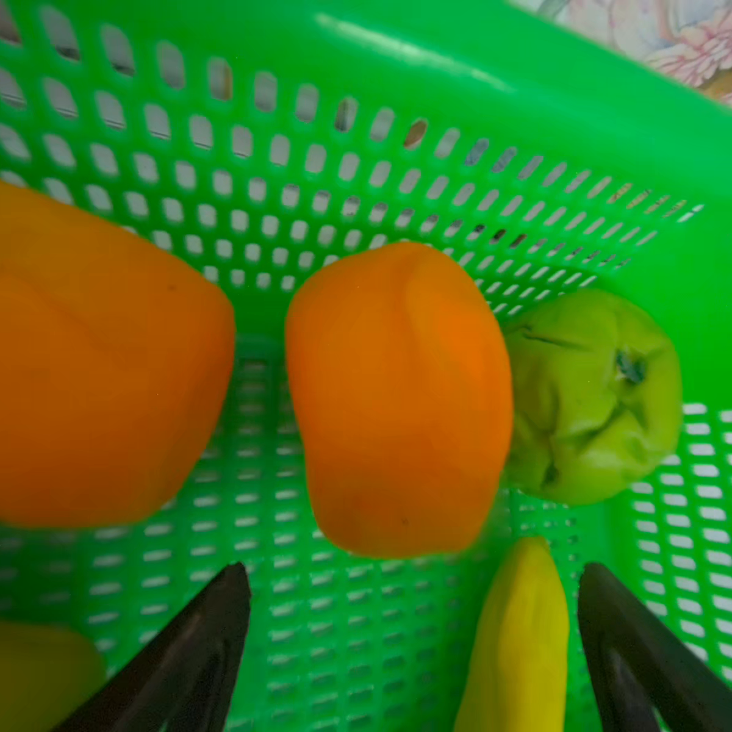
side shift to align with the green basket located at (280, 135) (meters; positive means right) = -0.026
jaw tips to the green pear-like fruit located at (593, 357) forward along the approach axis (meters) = 0.041
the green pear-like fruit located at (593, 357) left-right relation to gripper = right
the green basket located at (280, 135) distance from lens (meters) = 0.083
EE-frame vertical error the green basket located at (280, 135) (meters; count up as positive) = 0.088
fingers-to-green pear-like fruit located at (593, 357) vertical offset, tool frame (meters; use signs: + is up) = 0.036
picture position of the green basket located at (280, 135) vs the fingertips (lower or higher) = higher
